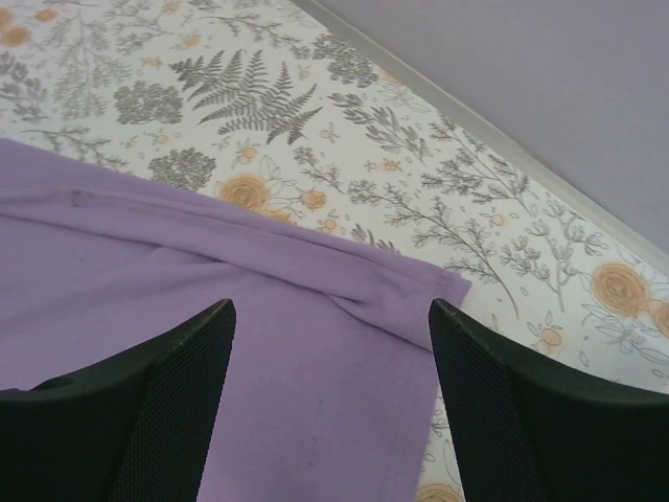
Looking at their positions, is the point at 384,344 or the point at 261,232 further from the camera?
the point at 261,232

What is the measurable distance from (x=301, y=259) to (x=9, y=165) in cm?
26.3

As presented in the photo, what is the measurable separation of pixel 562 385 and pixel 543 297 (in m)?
0.243

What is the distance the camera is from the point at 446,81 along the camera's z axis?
382mm

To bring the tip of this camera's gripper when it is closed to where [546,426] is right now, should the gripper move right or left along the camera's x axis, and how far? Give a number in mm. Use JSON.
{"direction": "right", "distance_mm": 36}

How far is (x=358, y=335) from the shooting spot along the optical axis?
0.934 feet

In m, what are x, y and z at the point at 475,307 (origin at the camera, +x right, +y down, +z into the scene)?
(0.099, 0.037, 0.290)

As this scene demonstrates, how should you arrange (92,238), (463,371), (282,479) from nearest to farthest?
1. (463,371)
2. (282,479)
3. (92,238)

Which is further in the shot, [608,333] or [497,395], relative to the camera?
[608,333]

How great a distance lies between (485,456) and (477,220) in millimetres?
246

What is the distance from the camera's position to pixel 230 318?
14.4cm

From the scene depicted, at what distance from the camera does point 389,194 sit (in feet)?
1.079

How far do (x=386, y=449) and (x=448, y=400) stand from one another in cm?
15.0

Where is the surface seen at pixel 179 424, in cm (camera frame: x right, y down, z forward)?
(-3.7, 4.0, 9.8)

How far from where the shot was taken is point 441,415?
0.861 feet

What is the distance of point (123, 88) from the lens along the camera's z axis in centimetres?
38.3

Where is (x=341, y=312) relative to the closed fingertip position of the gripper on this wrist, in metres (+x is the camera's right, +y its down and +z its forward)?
(0.006, 0.021, 0.143)

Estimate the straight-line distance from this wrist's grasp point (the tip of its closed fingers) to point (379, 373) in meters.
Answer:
0.142

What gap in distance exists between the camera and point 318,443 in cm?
25.8

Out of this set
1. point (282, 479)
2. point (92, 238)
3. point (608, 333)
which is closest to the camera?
point (282, 479)

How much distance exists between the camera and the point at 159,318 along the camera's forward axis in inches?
11.52

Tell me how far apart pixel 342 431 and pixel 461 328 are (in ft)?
0.575

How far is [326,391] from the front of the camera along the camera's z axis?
10.64 inches

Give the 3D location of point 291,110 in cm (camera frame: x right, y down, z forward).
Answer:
(-3.9, -13.0, 36.6)

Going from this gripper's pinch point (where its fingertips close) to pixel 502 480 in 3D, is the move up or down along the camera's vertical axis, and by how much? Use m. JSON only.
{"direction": "down", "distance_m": 0.028}

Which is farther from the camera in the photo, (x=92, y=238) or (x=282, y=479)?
(x=92, y=238)

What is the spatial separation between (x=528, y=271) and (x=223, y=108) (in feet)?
0.955
